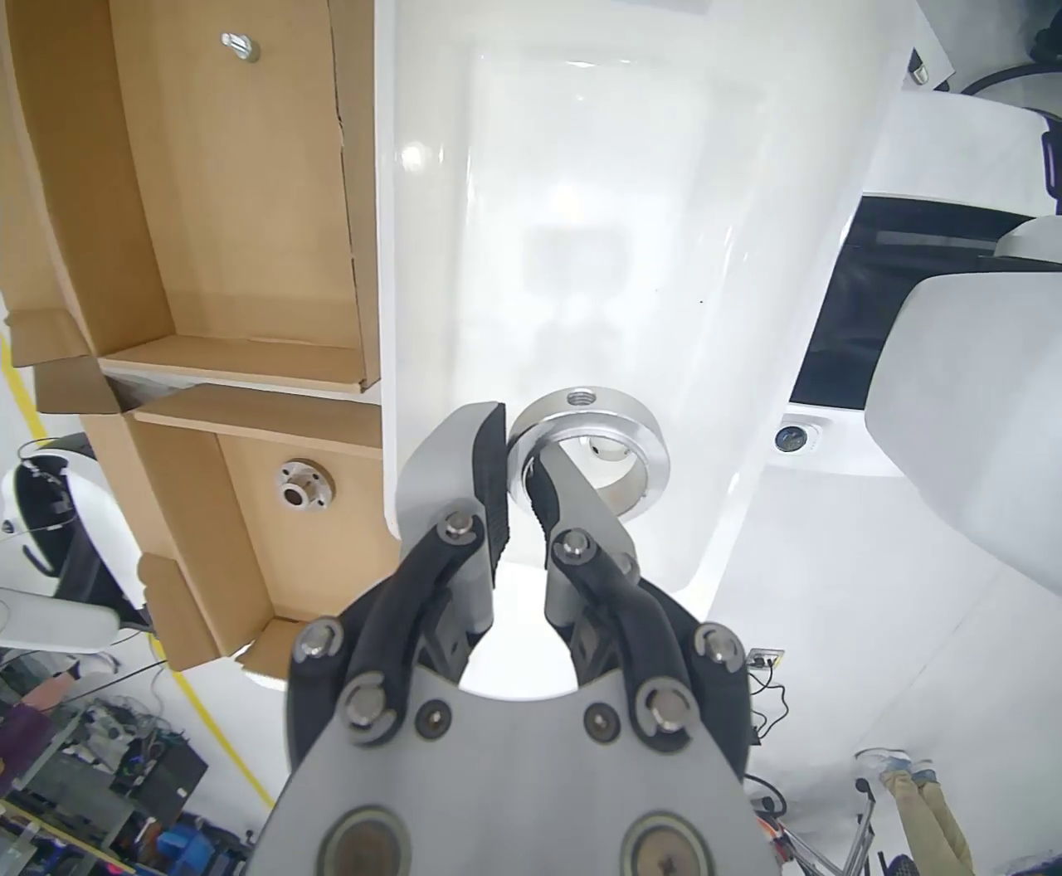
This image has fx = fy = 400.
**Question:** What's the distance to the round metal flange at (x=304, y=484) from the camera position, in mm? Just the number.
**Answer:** 358

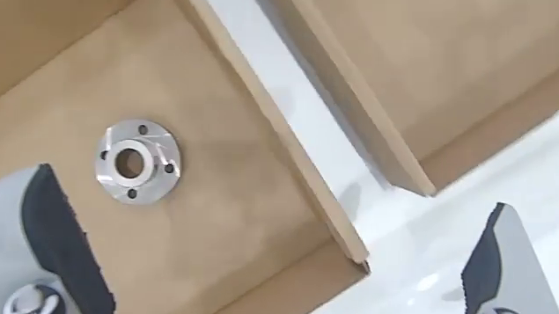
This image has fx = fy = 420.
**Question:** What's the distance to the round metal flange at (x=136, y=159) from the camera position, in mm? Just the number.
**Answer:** 272

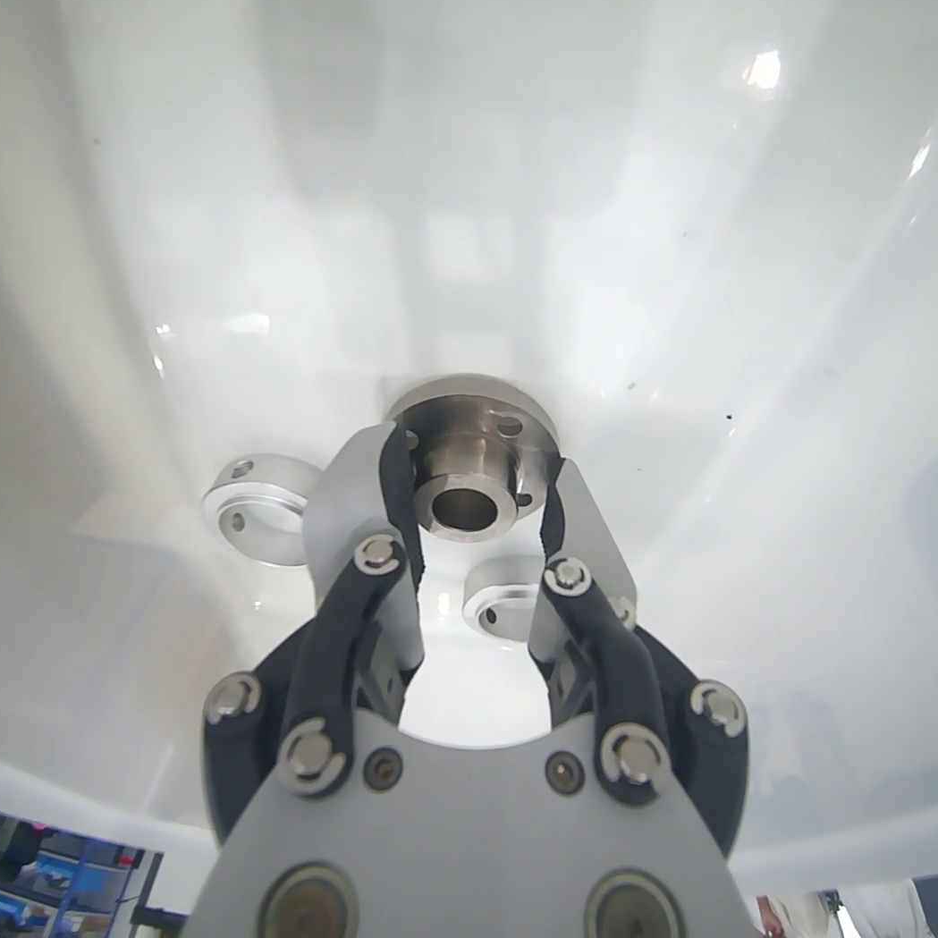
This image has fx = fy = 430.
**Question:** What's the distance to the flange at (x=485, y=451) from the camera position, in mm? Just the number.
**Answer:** 118

